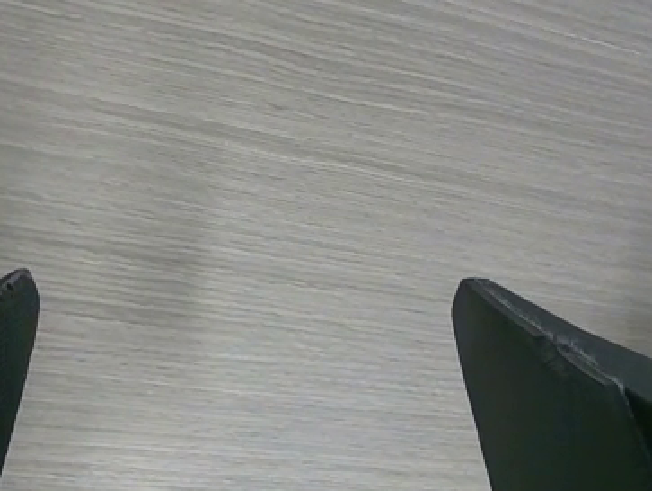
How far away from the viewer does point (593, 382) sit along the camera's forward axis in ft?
0.316

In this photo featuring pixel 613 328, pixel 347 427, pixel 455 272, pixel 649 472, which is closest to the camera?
pixel 649 472

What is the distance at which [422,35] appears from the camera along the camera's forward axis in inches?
15.17

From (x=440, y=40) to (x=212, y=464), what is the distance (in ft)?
0.826

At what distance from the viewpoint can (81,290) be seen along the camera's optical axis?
317 mm

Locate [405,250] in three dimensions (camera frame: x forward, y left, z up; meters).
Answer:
(0.376, -0.041, -0.002)

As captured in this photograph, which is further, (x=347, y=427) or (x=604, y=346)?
(x=347, y=427)

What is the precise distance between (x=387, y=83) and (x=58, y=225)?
184 mm

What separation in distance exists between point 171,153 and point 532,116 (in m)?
0.207

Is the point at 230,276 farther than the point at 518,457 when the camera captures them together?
Yes

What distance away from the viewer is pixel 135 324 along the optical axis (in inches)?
12.78

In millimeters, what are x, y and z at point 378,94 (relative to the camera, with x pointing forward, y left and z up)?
(374, -27, 80)

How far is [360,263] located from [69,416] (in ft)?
0.519

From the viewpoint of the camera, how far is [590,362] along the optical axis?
4.02 inches

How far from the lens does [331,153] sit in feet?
1.192

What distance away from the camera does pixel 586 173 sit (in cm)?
41.9

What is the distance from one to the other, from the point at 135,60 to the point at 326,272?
14.0cm

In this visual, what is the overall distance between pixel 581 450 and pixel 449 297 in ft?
0.931

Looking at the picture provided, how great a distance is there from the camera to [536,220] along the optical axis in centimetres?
40.5

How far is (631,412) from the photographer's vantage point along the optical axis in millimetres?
88

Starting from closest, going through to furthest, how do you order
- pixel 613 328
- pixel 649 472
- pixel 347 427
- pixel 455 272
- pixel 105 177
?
pixel 649 472 < pixel 105 177 < pixel 347 427 < pixel 455 272 < pixel 613 328

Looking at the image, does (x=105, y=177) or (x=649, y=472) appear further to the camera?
(x=105, y=177)

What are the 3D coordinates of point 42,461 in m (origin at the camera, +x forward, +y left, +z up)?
(0.308, 0.126, -0.096)
